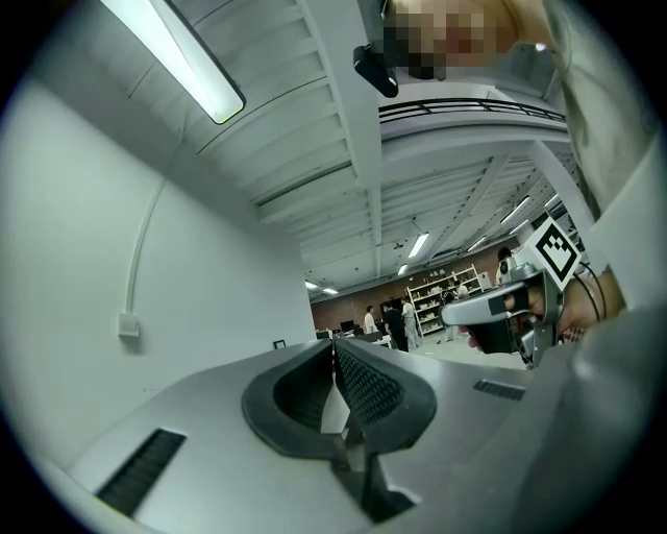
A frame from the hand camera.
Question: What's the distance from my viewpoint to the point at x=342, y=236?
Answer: 272.5 cm

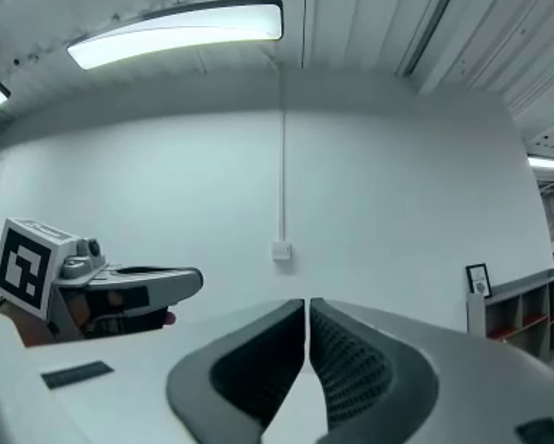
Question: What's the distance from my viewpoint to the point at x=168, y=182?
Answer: 122.8 cm

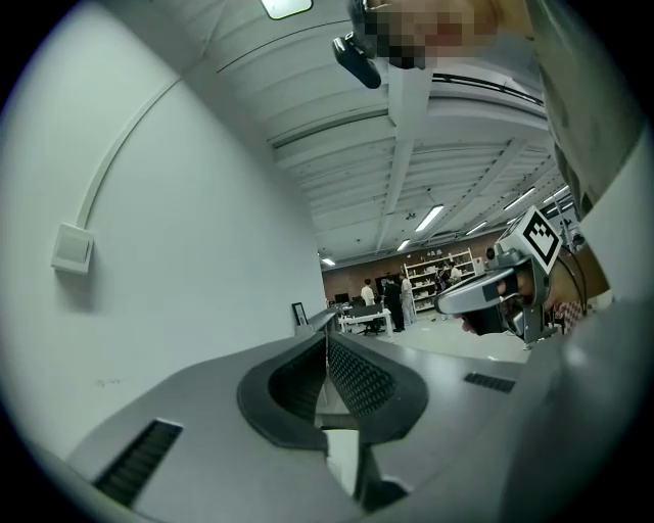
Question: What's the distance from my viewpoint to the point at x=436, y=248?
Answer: 449.3 cm

